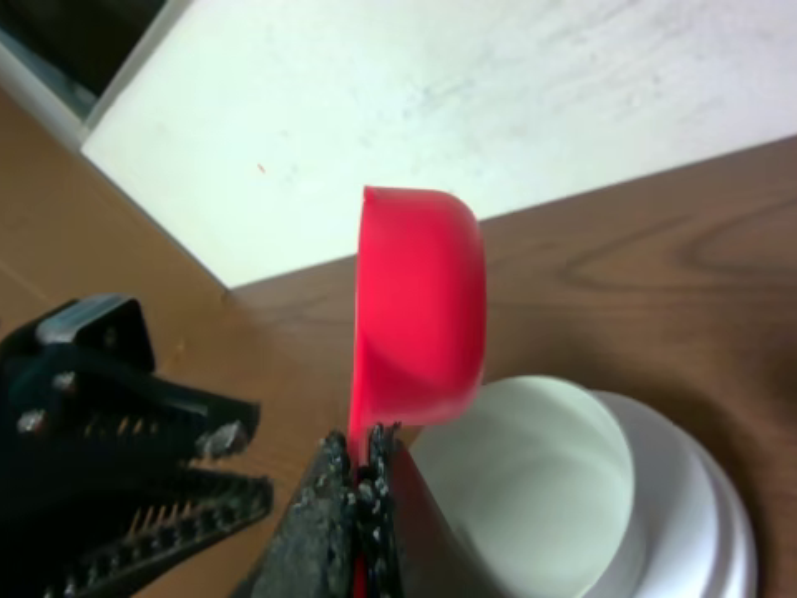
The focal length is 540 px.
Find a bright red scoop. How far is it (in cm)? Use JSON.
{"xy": [422, 276], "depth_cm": 10.1}
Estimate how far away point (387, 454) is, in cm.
8.5
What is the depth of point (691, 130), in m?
0.412
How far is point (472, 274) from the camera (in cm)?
10.4
